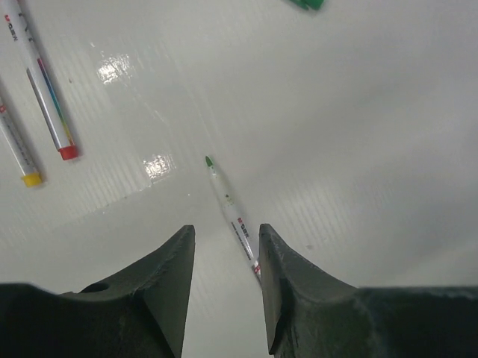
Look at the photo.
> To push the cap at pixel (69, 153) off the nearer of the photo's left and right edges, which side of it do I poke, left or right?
right
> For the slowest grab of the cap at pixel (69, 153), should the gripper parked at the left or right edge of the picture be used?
right
